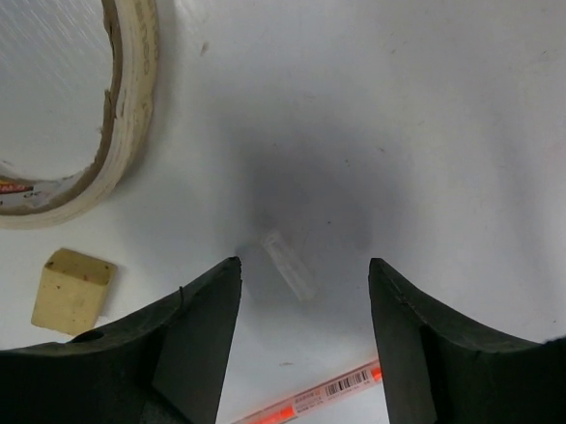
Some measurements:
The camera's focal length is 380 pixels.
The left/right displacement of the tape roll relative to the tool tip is 9 centimetres to the left.
